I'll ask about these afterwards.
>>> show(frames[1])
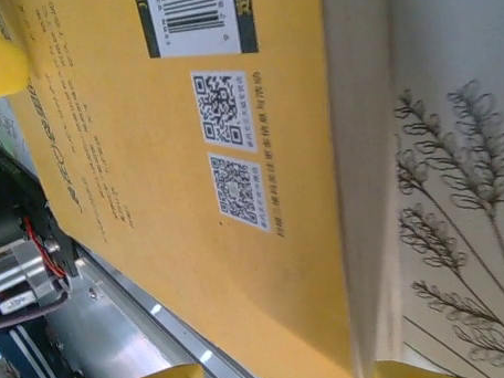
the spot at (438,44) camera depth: 6.6 cm
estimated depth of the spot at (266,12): 7.0 cm
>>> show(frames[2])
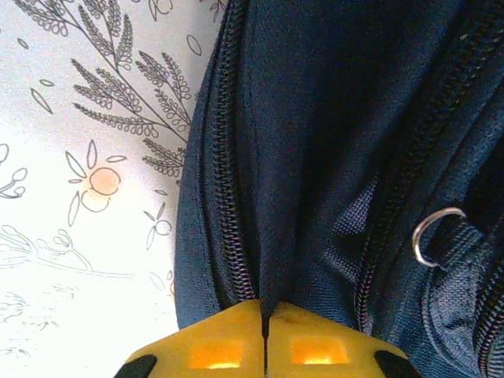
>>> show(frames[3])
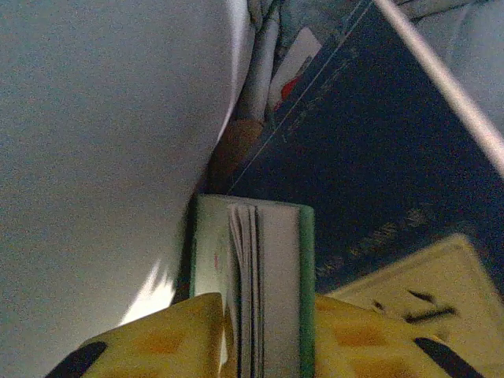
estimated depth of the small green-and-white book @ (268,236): 6.4 cm
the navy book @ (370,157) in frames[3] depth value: 9.4 cm
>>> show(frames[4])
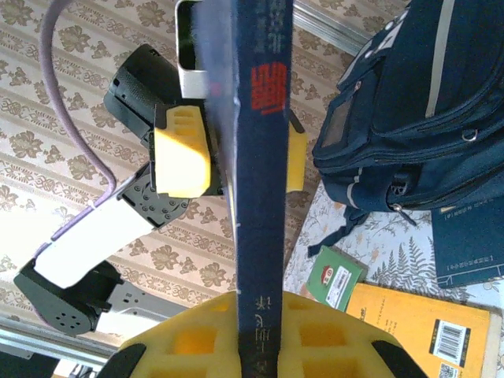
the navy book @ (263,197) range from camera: 5.2 cm
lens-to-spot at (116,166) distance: 76.3 cm
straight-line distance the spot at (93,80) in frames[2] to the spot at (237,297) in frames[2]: 8.9 cm
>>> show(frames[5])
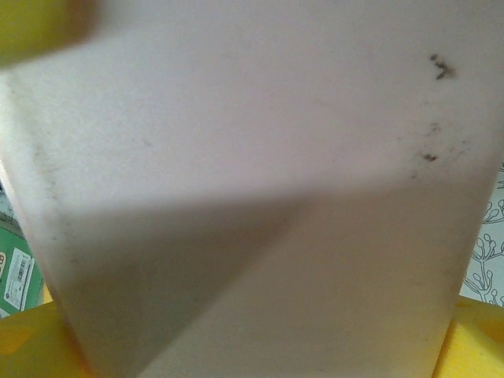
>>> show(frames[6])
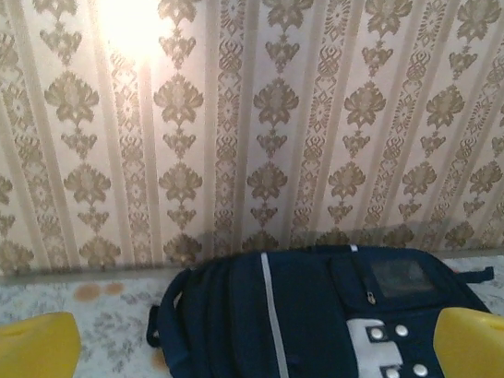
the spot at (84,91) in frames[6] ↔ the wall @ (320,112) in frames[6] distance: 33.9 cm
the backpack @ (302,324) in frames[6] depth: 47.0 cm
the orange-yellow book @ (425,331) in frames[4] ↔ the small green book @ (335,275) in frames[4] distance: 20.5 cm
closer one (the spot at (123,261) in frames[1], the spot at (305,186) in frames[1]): the spot at (305,186) in frames[1]
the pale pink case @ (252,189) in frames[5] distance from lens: 5.2 cm
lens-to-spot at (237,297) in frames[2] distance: 10.9 cm
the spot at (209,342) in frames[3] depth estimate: 6.6 cm
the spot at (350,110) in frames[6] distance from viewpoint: 56.1 cm
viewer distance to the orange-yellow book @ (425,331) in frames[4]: 31.5 cm
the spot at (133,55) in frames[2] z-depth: 12.0 cm
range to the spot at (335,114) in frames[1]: 6.8 cm
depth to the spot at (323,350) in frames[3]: 6.0 cm
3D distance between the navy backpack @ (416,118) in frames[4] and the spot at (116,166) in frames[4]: 68.0 cm
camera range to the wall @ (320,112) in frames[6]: 55.4 cm
